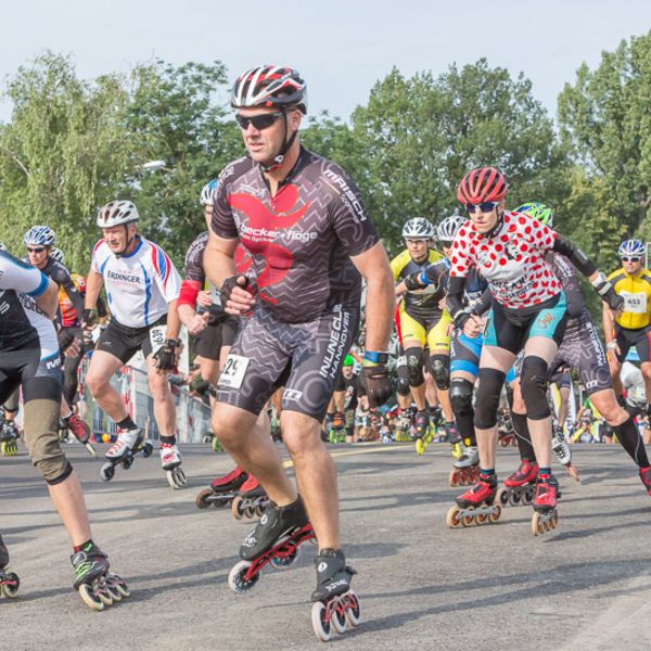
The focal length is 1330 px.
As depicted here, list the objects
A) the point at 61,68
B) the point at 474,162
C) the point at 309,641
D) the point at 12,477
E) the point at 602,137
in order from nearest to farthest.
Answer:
the point at 309,641, the point at 12,477, the point at 61,68, the point at 474,162, the point at 602,137

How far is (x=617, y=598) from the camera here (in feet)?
21.6

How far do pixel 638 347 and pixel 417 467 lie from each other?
777 centimetres

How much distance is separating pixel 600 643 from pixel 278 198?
8.22 ft

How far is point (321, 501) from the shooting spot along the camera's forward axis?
6.04 m

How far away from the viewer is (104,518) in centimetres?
1041

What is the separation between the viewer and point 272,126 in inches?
248

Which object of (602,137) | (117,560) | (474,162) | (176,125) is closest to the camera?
(117,560)

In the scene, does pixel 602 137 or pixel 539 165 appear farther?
pixel 602 137

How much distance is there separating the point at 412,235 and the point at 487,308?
4128 mm

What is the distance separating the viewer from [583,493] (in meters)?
11.8

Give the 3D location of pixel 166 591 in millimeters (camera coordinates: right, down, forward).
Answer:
(-833, 1396, 6957)

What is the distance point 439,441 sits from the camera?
71.9 feet

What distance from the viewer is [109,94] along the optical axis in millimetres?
45312

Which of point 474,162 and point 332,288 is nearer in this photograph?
point 332,288

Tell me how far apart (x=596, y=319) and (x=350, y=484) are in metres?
58.9

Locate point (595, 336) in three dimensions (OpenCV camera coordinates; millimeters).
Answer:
(2405, 102, 11844)

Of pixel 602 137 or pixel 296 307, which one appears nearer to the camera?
pixel 296 307

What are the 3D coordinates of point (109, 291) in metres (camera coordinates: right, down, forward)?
(-2.08, -0.33, 12.77)

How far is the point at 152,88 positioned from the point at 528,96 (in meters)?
25.0

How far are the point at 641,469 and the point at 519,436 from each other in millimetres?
1155

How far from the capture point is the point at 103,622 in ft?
20.4

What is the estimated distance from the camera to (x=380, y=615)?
20.4 feet
